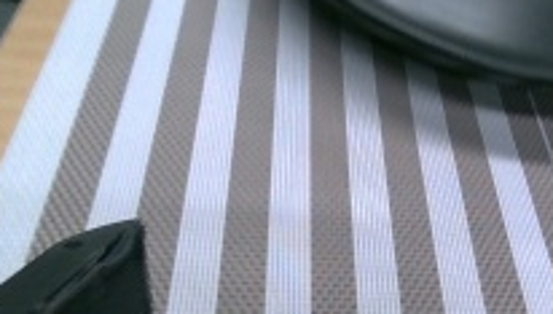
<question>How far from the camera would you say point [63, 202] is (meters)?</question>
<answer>It's roughly 0.163 m from the lens.</answer>
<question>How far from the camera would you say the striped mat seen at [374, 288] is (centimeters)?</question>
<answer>Approximately 14.7 cm.</answer>
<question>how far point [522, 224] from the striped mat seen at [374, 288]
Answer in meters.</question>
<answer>I'd say 0.052 m.</answer>
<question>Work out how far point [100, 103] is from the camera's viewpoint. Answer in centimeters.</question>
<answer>About 18.9 cm.</answer>
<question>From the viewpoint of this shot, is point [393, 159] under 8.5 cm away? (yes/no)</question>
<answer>no</answer>
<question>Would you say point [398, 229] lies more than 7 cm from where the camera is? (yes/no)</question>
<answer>yes</answer>
